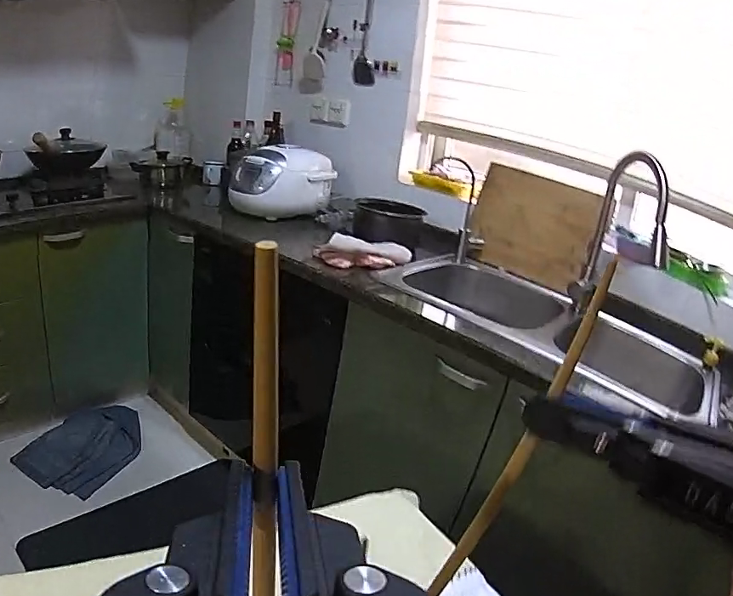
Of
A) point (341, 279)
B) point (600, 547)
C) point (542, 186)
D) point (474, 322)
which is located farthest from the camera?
point (542, 186)

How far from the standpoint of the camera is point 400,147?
167.1cm

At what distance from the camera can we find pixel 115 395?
180.3 centimetres

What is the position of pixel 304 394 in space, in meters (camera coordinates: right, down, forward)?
(-0.155, 0.244, 1.314)

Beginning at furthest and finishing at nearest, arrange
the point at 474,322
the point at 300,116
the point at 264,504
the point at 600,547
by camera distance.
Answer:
the point at 300,116 > the point at 474,322 > the point at 600,547 > the point at 264,504

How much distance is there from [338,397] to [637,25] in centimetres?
130.5

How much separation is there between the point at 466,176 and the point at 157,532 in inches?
55.61

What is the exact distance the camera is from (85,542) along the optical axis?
1189mm

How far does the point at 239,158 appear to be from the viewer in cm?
161.1

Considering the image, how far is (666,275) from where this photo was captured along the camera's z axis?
121.4 centimetres

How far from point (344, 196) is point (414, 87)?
1.547ft

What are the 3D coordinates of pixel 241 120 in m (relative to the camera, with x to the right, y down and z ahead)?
(-0.467, -0.713, 1.957)

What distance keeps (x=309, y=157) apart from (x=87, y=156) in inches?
30.54

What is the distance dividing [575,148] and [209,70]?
1.52m

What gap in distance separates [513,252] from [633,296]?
360mm

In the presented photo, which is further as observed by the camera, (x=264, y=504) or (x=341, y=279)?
(x=341, y=279)

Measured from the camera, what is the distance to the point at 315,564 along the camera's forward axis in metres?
0.08

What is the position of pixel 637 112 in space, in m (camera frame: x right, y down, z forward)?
(0.759, -0.510, 1.236)

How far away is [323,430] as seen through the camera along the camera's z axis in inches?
51.18

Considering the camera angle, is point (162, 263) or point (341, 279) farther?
point (162, 263)

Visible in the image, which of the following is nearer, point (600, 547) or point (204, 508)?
point (600, 547)

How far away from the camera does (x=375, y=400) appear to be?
3.826 feet

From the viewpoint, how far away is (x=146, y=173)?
6.081 feet
